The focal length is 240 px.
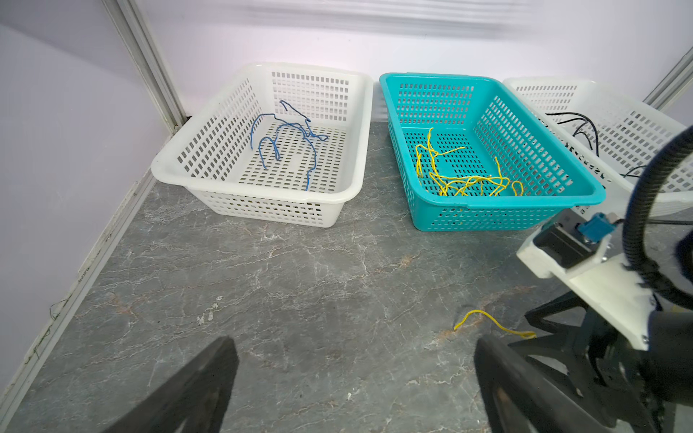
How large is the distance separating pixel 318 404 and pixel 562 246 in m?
0.261

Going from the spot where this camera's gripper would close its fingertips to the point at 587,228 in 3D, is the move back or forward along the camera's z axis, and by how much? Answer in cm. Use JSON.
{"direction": "forward", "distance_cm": 9.5}

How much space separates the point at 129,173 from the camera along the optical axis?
45.3 centimetres

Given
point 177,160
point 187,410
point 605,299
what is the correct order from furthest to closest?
point 177,160 > point 605,299 > point 187,410

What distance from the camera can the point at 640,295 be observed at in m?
0.172

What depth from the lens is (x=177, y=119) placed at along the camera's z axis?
1.849 ft

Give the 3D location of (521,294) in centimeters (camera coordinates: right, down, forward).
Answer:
(23.5, 10.5, 33.7)

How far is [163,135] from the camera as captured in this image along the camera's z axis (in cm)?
54.1

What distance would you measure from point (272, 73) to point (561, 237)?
540 mm

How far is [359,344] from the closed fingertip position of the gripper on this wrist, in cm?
21.5

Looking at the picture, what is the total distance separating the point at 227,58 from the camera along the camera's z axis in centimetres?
51.0

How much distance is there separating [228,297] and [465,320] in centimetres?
29.7

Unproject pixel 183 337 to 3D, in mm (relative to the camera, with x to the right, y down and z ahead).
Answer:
(-193, 134, 281)

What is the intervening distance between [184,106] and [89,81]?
198 mm

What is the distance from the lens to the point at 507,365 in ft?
0.252

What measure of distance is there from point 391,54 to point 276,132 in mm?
293

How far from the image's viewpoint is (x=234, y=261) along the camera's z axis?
0.343 meters

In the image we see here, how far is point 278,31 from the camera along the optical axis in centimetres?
48.4

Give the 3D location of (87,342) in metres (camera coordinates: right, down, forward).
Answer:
(-0.295, 0.135, 0.273)

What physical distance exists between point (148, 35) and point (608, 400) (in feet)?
2.556

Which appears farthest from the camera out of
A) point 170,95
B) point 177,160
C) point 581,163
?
point 170,95

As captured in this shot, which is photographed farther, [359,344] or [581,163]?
[581,163]

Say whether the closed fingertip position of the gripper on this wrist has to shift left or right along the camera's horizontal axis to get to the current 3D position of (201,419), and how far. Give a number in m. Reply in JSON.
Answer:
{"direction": "left", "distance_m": 0.048}

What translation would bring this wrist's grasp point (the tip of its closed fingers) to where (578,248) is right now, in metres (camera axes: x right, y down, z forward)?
(0.172, -0.026, 0.089)

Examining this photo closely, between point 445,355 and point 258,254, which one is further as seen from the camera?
point 258,254

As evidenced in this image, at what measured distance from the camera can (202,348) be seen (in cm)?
27.6

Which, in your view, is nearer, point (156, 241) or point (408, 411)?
point (408, 411)
